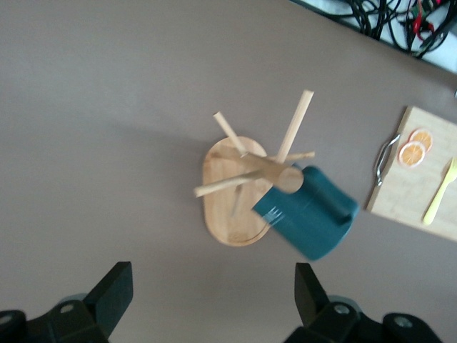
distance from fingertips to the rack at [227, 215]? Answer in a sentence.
The distance from the fingertips to the rack at [227, 215] is 38.4 centimeters.
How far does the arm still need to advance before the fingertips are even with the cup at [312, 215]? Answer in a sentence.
The approach-axis offset between the TCP and the cup at [312, 215] is 13.8 centimeters.
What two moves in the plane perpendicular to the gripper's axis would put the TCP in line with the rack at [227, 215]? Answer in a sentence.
In gripper coordinates, pointing the fingers straight at the rack at [227, 215] calls for a shift of 0.3 centimeters to the right and 5.2 centimeters down.
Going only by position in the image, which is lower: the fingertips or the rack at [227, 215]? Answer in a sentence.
The fingertips are lower in the image.
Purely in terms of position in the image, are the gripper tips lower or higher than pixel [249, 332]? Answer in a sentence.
The gripper tips are higher in the image.
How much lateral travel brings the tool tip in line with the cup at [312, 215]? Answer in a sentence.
The lateral move that lines the hand up with the cup at [312, 215] is 9.9 centimeters to the right.
